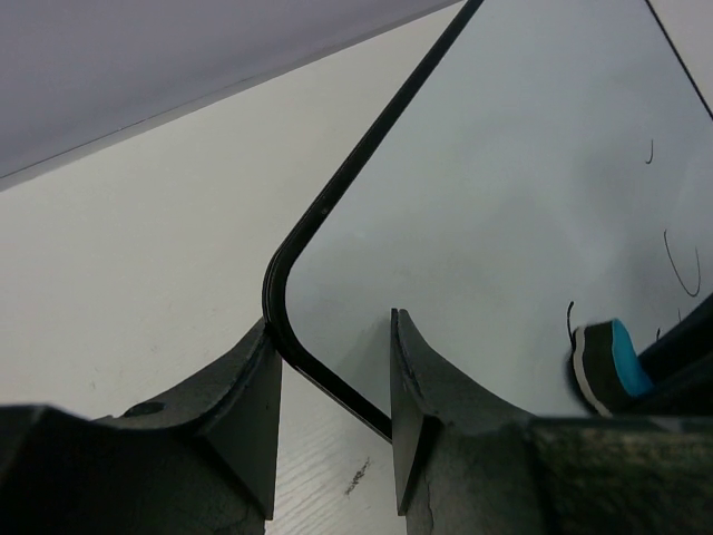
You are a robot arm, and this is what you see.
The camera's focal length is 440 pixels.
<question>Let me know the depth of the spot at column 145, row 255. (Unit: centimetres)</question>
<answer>38.9</answer>
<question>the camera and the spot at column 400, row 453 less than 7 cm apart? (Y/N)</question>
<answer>N</answer>
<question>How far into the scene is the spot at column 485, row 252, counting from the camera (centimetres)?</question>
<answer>20.0</answer>
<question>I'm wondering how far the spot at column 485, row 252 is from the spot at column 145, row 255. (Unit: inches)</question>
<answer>12.2</answer>
